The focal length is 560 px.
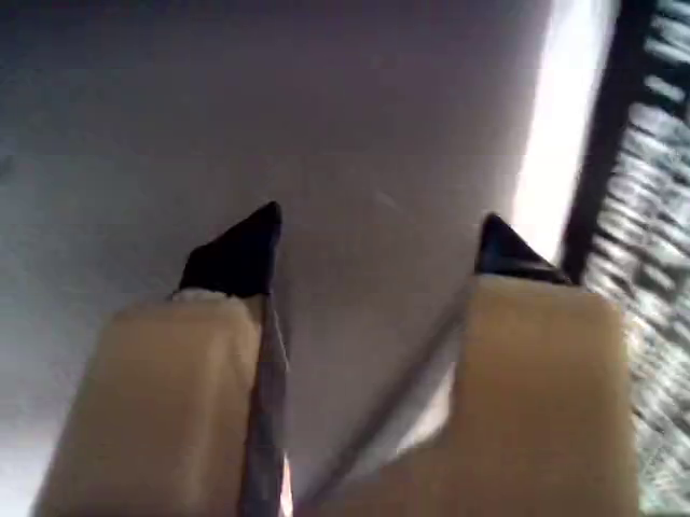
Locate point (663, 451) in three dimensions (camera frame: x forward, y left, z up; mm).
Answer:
(630, -359, -201)

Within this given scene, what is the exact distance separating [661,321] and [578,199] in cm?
15.0

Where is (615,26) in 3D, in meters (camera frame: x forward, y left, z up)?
(0.430, -0.207, 0.199)

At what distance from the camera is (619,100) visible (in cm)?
46.2

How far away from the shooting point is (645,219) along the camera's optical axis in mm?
502

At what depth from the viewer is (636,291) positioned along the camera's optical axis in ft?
1.790

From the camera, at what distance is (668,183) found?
474mm

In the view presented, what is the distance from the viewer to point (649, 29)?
0.420 meters

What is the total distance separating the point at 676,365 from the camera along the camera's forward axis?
0.563 meters

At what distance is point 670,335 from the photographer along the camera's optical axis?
0.549 meters

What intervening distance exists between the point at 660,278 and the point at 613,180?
0.354ft

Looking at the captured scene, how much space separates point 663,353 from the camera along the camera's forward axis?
56.4cm

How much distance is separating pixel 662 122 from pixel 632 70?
1.96 inches

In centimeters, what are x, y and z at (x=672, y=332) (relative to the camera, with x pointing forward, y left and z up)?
(54.6, -31.8, -5.4)

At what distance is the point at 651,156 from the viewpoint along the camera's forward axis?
18.51 inches
